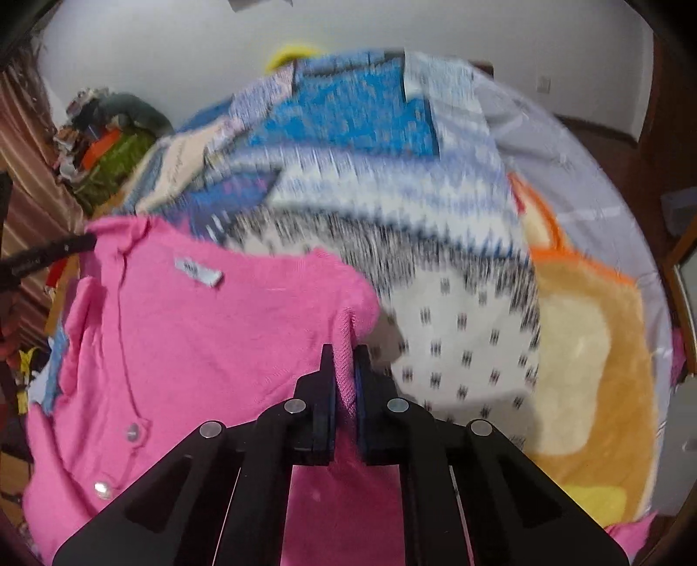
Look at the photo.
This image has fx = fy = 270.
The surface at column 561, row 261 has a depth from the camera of 7 in.
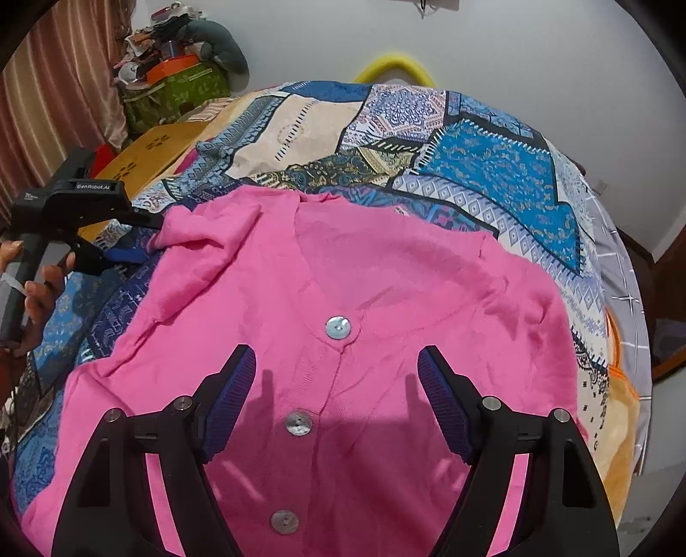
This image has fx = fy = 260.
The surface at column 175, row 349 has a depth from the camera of 6 in.
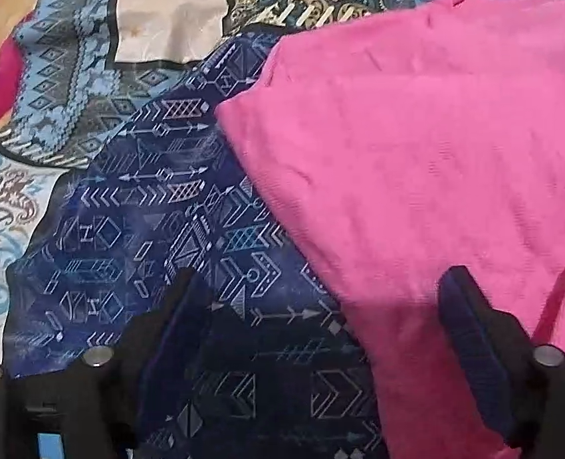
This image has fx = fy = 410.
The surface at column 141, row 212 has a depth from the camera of 7 in.
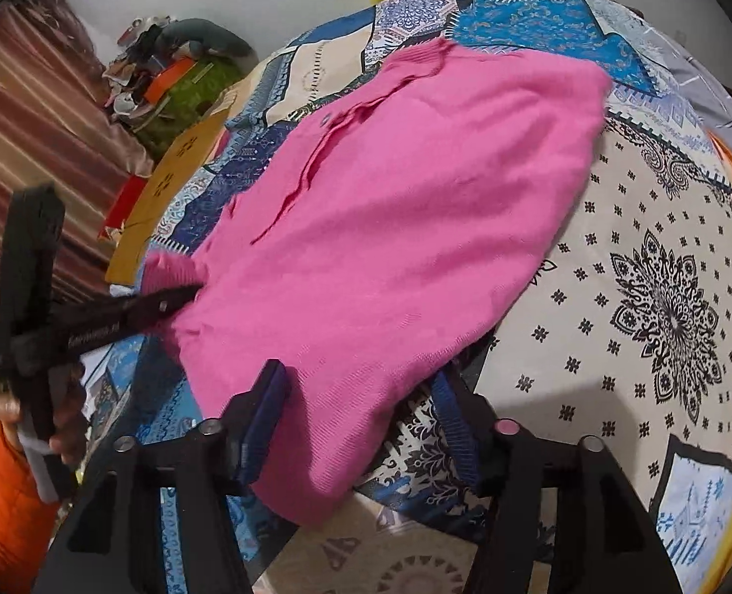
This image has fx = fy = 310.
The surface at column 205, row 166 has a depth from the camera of 16 in.
